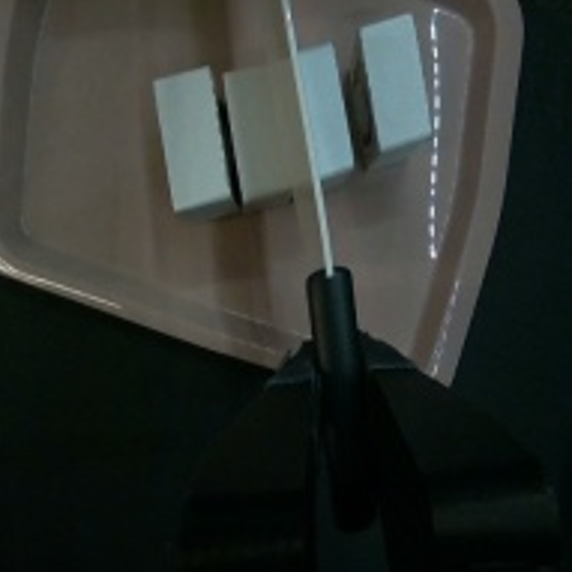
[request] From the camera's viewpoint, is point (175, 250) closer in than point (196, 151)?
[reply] no
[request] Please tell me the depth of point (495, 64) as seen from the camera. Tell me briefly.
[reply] About 0.228 m from the camera.
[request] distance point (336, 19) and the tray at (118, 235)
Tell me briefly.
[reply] It comes to 0.133 m.
